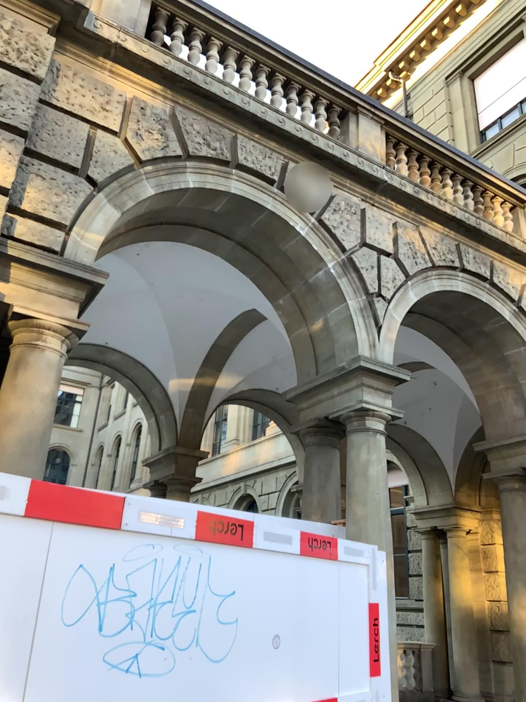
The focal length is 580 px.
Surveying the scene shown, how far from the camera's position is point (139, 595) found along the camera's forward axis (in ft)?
8.93

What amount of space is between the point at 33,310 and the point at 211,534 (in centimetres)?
194

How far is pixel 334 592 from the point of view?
406 cm

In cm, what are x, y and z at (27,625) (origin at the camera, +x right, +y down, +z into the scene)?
(-92, 110, 229)

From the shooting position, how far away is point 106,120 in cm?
475

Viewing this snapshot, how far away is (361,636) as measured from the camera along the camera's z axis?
4289 mm

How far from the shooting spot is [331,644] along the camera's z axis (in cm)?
392

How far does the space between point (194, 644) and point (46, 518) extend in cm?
110

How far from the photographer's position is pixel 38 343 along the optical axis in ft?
13.0

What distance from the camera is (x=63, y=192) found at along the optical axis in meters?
4.29

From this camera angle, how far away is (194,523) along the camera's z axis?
308cm

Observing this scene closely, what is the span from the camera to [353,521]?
499cm

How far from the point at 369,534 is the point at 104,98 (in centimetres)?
427

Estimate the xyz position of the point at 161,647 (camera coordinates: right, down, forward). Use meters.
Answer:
(-0.48, 1.44, 2.77)

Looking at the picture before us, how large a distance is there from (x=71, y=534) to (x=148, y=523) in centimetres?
43

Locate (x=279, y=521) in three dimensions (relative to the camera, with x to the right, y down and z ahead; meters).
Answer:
(0.11, 1.16, 3.80)

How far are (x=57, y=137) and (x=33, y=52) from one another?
25.2 inches
